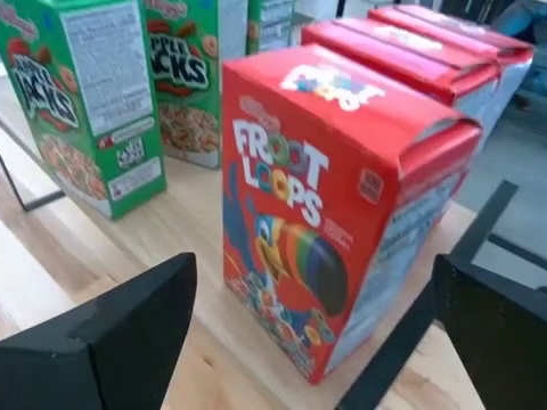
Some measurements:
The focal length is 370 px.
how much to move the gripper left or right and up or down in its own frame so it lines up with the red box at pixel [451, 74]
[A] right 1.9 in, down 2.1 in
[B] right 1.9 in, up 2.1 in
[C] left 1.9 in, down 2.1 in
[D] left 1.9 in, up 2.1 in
B
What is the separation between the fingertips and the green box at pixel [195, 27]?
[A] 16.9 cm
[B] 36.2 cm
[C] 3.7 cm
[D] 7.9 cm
A
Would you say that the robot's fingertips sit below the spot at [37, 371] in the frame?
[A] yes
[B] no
B
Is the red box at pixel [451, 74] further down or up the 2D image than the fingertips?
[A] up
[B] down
A
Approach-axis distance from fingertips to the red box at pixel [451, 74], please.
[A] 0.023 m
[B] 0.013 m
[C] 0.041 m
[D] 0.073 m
C
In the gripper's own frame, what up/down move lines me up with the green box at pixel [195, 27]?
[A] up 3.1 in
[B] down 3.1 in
A
